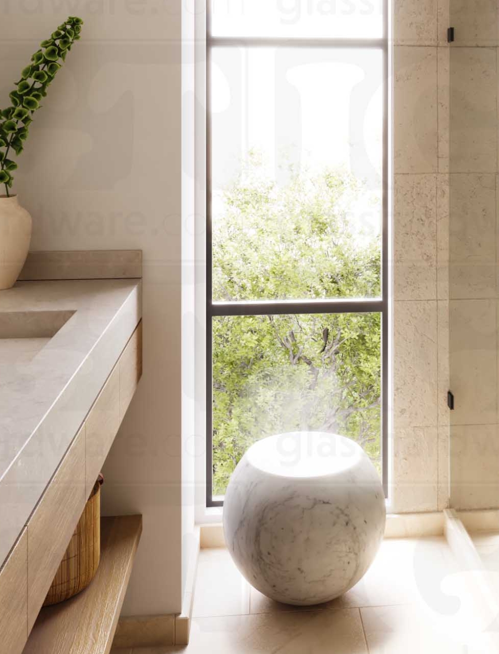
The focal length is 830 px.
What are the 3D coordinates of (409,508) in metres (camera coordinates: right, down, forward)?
(0.61, 0.68, 3.14)

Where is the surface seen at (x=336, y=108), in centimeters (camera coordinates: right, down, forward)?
(32, -81, 298)

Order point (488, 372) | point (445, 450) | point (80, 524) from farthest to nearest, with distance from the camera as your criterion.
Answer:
point (445, 450), point (488, 372), point (80, 524)

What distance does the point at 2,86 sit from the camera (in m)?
2.38

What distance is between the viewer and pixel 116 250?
97.3 inches

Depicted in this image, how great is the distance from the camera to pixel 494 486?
2528 mm

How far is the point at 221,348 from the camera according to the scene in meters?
3.12

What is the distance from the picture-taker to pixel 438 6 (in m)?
2.87

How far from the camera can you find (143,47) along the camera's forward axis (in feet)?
7.77

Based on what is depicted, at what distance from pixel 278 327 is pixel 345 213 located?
491 millimetres

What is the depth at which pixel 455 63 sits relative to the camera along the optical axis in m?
2.81

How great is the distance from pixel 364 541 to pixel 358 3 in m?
1.87

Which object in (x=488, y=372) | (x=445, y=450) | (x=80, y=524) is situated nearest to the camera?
(x=80, y=524)

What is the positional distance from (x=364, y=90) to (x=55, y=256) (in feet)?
4.22

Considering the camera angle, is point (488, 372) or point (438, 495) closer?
point (488, 372)

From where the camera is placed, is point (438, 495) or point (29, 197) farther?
point (438, 495)

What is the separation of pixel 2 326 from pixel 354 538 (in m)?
1.19

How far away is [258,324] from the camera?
309cm

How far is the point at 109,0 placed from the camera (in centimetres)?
235

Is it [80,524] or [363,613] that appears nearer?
[80,524]

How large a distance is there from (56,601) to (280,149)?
166 centimetres

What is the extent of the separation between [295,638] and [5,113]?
1711mm

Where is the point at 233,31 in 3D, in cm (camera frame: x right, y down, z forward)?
(-6, -108, 296)
